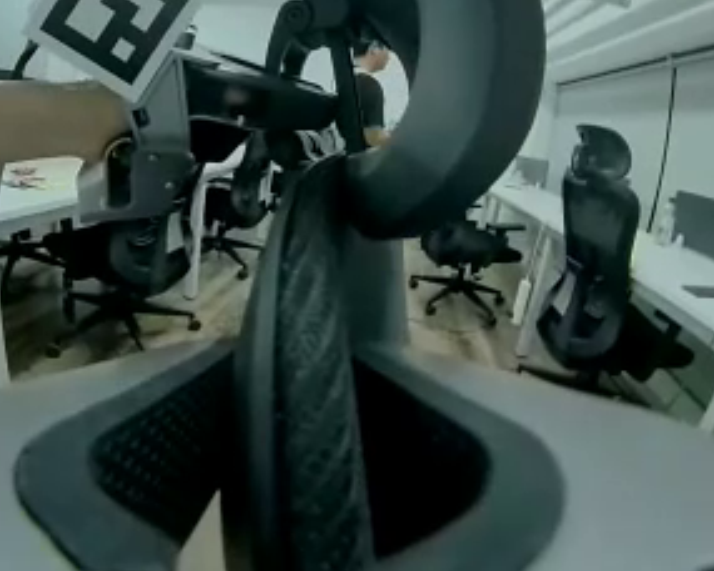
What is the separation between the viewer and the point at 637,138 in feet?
7.299

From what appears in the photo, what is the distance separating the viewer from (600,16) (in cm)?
200.5

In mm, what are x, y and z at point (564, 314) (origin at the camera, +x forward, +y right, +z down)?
(1326, 722, 129)

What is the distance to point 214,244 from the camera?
231.3cm

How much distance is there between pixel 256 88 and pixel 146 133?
0.072 meters

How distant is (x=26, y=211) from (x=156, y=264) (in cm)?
55.1

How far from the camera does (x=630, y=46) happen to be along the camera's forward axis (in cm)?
206.0

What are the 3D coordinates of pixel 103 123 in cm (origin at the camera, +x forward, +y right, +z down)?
(17.1, -14.5, -8.5)

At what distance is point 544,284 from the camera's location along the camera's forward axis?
1796 millimetres

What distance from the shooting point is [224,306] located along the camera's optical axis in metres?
1.882

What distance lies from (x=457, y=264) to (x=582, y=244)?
92.2 cm

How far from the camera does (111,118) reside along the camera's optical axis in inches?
6.76

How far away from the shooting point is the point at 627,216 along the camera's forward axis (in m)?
1.051

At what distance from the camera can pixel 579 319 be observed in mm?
1294

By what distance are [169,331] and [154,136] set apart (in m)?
1.557

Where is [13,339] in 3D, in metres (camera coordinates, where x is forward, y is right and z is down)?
(1.139, -1.257, 0.304)
